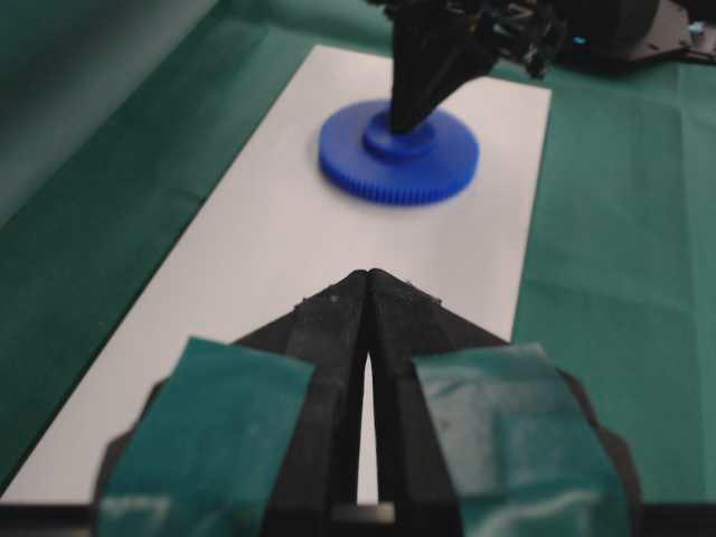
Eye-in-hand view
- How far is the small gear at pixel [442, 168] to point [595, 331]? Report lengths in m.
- 0.154 m.
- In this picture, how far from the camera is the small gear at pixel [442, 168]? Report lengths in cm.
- 49.2 cm.
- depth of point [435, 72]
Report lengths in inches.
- 17.7 in.
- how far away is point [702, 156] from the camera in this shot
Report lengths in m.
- 0.555 m.
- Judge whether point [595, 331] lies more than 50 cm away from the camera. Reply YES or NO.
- NO.
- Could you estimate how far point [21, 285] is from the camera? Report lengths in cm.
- 41.3 cm.
